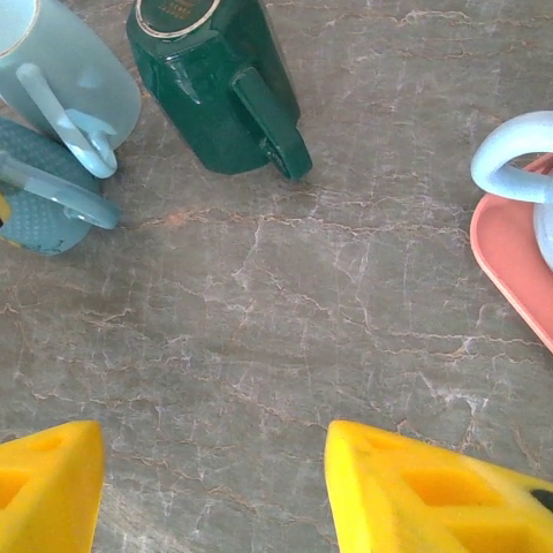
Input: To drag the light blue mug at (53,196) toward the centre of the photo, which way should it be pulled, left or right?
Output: Right.
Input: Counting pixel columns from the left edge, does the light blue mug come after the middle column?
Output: No.
